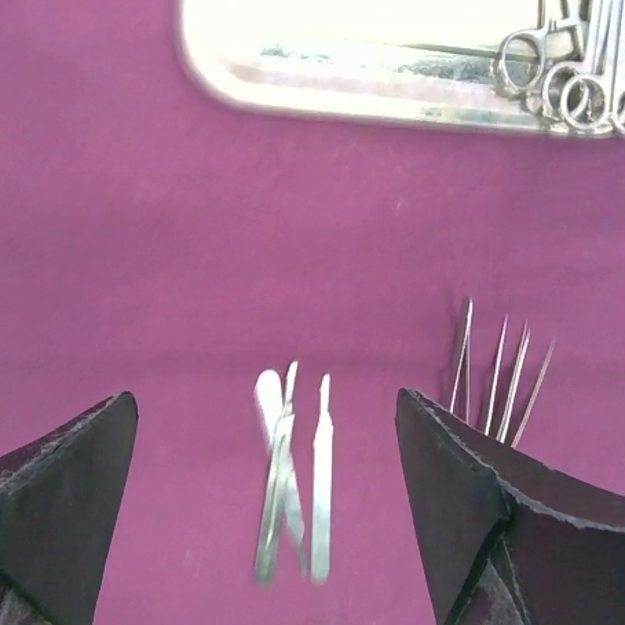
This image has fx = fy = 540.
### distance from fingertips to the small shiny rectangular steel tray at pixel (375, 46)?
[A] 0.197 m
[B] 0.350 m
A

